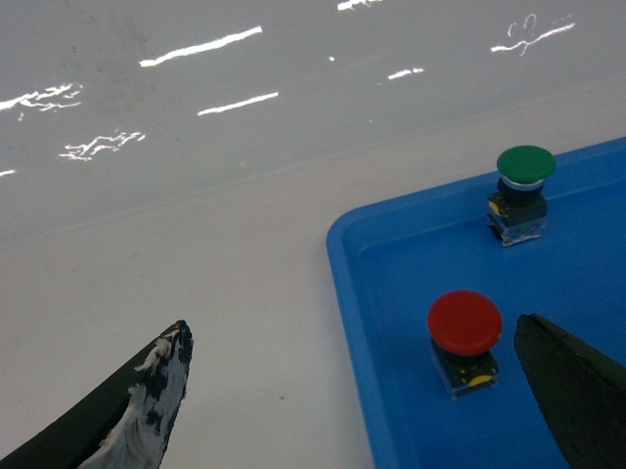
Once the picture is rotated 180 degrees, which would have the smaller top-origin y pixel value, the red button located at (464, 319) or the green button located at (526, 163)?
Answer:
the red button
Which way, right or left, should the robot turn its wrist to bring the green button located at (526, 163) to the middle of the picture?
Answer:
right
